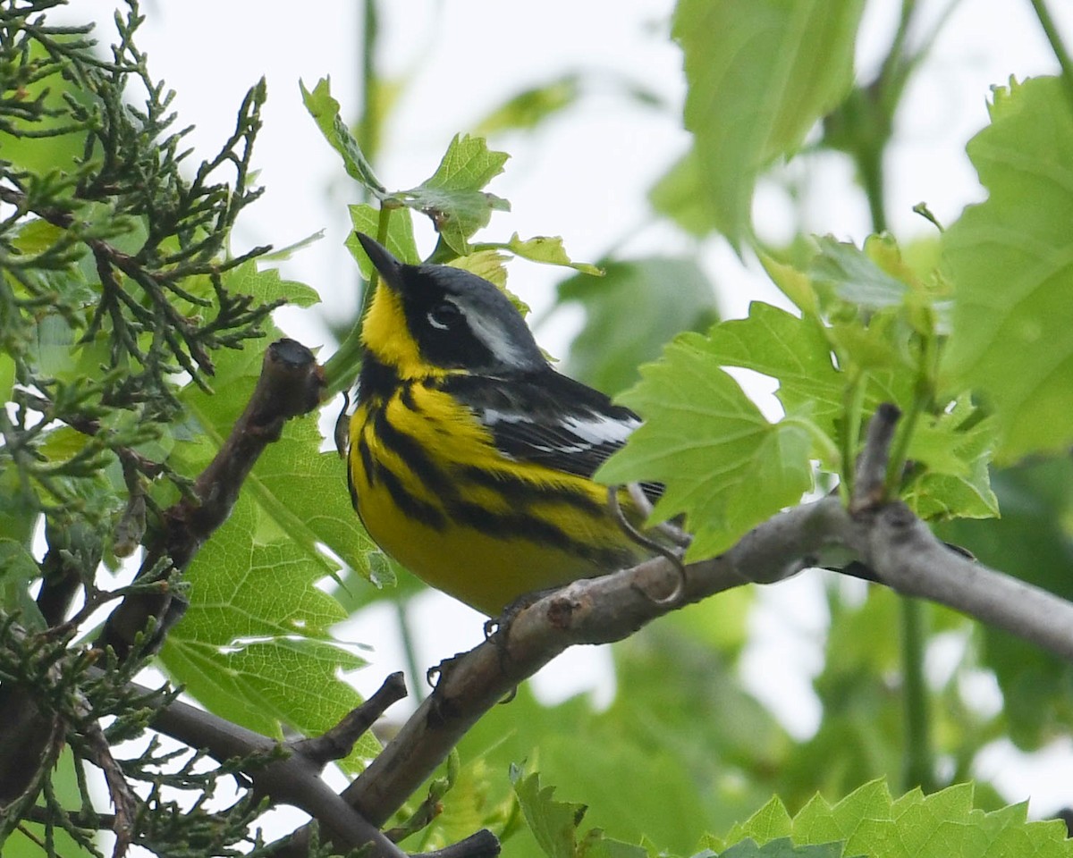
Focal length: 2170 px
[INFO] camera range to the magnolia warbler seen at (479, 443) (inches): 13.3
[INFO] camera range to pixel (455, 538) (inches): 12.7
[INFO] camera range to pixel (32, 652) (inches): 8.7
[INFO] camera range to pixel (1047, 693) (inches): 13.8
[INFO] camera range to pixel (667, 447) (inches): 8.0
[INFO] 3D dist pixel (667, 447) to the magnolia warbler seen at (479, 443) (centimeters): 13.5
